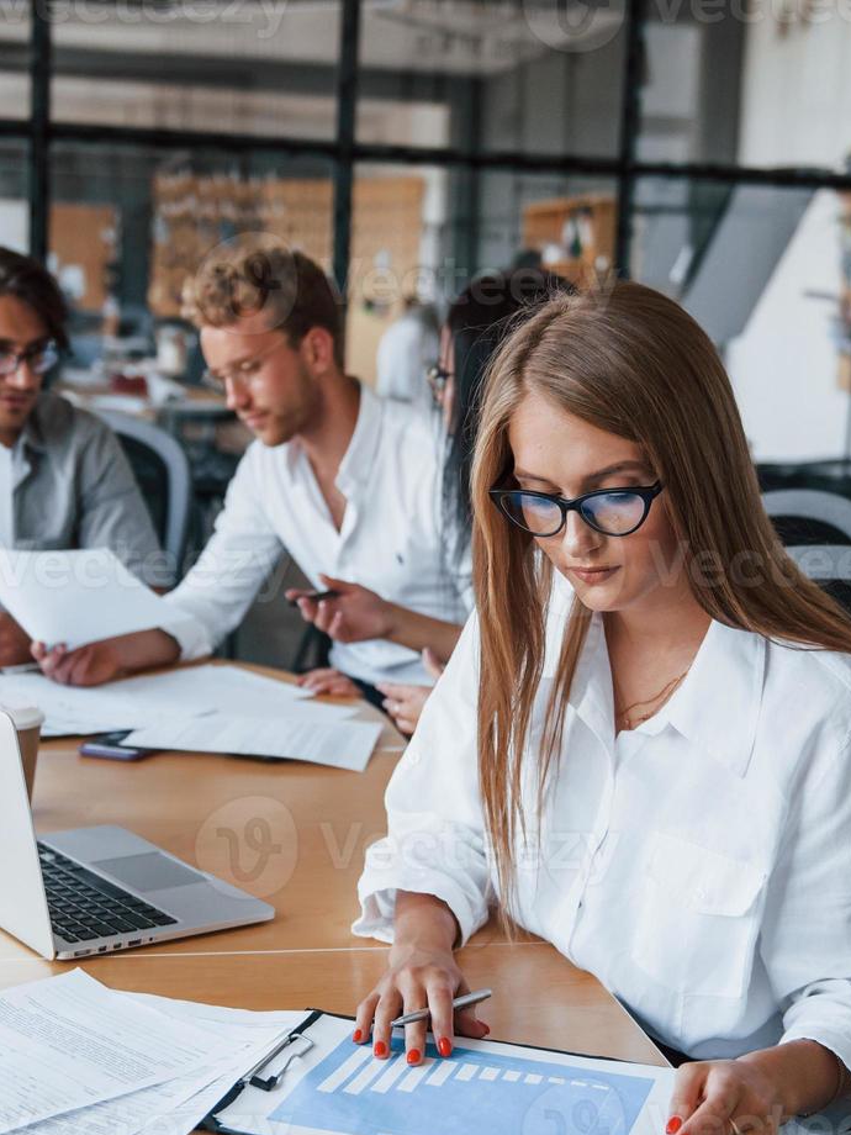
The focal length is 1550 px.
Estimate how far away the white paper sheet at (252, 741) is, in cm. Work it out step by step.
Endpoints: (134, 729), (372, 755)
True span ≈ 30.2 cm
Span in pixels = √((372 - 134)² + (755 - 729)²) = 239 px
Distance = focal length × true span / span in pixels = 1550 × 30.2 / 239 = 195.9 cm
